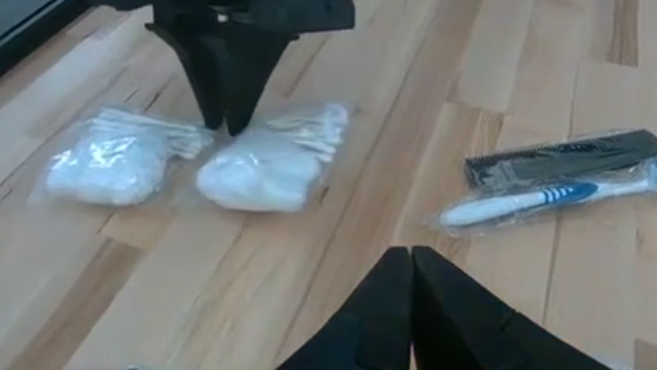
**Question:** What distance separates the spot at pixel (x=629, y=134) from the camera? (Unit: meters) Digits only.
**Answer:** 0.32

**Question:** I'm trying to tell which is farther from the camera, the spot at pixel (x=430, y=301) or the spot at pixel (x=455, y=138).
**Answer:** spot at pixel (x=455, y=138)

**Question:** Work out how much farther the spot at pixel (x=648, y=228) lies from the camera than the spot at pixel (x=452, y=320) does. (Unit: meters) Digits only.
**Answer:** 0.20

**Question:** Camera-to-spot at pixel (x=634, y=257) range? (Unit: meters) Digits only.
**Answer:** 0.26

**Question:** Tell me how far into the scene the spot at pixel (x=135, y=265) sits, measured from the camera. (Unit: meters) Digits only.
**Answer:** 0.30

